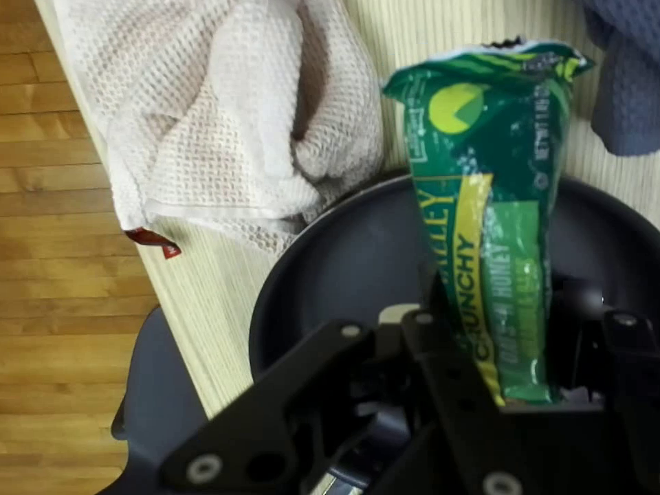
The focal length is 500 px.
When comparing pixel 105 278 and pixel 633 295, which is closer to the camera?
pixel 633 295

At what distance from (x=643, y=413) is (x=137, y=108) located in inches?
10.13

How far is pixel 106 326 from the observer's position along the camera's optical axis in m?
1.427

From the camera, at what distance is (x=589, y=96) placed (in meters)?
0.283

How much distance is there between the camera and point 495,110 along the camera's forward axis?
0.366 feet

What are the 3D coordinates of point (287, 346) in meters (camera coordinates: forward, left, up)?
(0.373, 0.031, -0.072)

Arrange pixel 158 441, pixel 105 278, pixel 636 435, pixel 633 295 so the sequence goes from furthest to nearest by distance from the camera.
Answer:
1. pixel 105 278
2. pixel 158 441
3. pixel 633 295
4. pixel 636 435

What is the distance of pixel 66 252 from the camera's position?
4.331ft

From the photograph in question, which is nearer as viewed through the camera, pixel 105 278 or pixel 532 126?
pixel 532 126

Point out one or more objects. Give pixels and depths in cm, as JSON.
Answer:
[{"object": "green bar", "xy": [486, 192], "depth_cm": 12.0}]

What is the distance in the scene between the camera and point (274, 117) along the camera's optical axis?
240mm

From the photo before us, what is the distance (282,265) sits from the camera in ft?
0.959

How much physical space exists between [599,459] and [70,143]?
127.9cm

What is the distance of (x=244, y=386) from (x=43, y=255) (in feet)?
3.636

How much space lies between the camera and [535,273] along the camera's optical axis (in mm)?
124

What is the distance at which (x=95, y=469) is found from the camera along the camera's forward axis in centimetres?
174.4

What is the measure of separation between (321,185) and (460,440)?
8.81 inches

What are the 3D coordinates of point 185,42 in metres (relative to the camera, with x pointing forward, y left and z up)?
(0.260, 0.071, 0.102)
